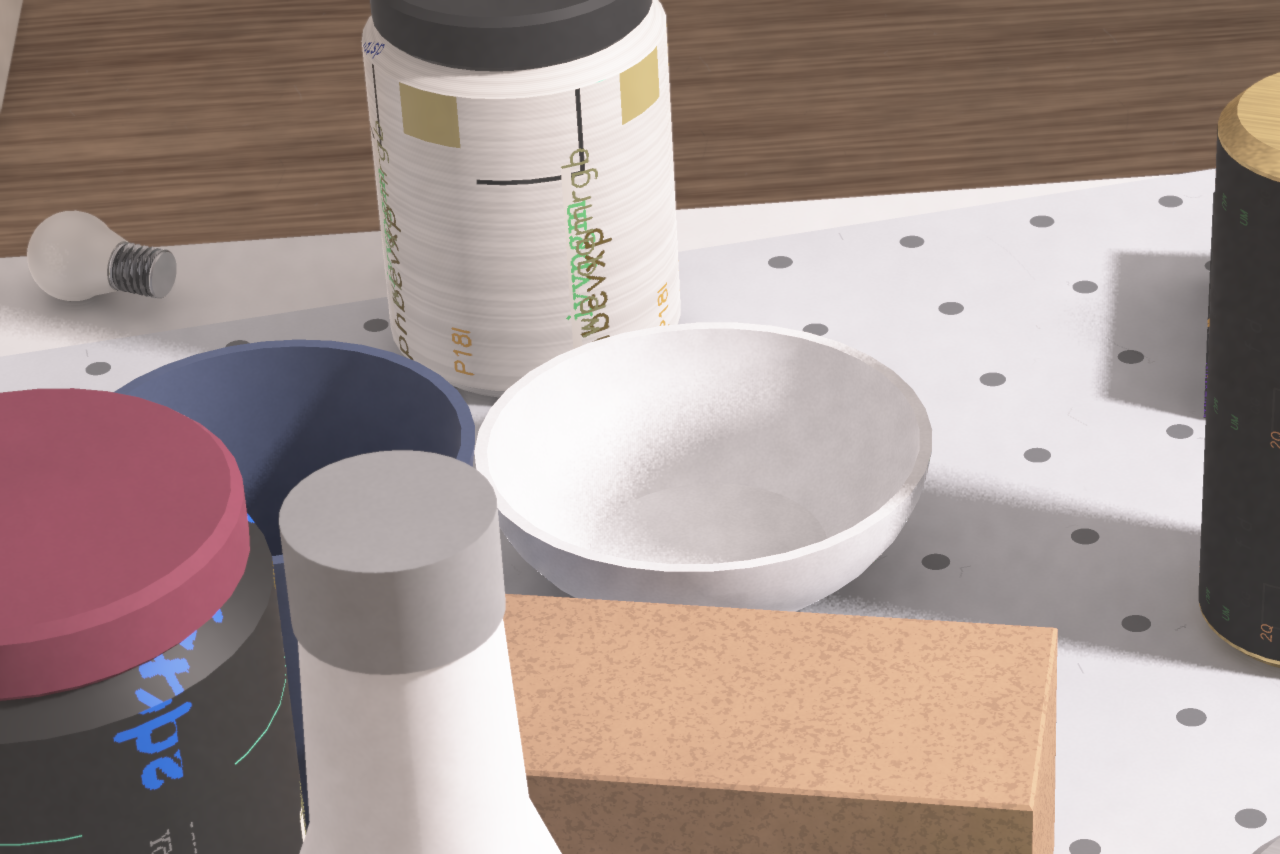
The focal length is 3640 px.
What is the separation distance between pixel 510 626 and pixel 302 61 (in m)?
1.94

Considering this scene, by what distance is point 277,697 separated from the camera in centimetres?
66.3

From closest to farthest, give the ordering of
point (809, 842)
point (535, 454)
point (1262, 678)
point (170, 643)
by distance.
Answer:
point (170, 643) → point (809, 842) → point (1262, 678) → point (535, 454)

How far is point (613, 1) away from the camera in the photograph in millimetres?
904

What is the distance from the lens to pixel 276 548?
0.84 metres

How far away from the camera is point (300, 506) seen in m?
0.50

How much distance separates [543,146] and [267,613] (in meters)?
0.28

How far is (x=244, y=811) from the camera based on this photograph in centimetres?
65.7

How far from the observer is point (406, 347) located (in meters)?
0.96

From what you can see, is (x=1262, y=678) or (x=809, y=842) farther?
(x=1262, y=678)

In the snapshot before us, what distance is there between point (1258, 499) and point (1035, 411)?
0.13 metres

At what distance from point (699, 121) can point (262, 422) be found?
1.76 meters

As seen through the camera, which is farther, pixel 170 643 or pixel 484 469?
pixel 484 469

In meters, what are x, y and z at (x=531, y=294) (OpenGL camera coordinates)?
(-0.028, 0.034, -0.932)

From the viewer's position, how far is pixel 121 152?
256.6 cm

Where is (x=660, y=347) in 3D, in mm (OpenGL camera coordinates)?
(5, 20, -914)

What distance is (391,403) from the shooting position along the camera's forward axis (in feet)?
2.67
